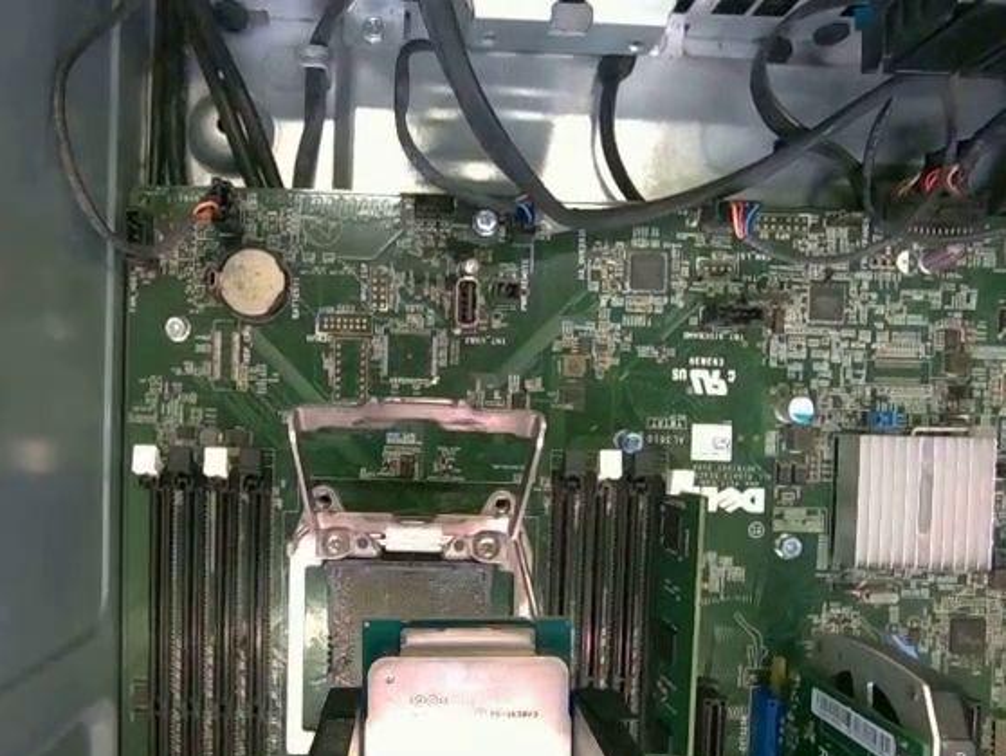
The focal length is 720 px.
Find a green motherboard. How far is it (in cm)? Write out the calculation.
Position in the image: (667, 352)
Edges: (125, 487), (839, 495)
Span in pixels = √((839 − 125)² + (495 − 487)²) = 714 px
Actual span ≈ 22.7 cm
Distance = focal length × actual span / span in pixels = 720 × 22.7 / 714 = 22.9 cm
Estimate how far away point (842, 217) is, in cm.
22.6
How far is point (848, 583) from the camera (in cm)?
23.0
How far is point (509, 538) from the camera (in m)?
0.224
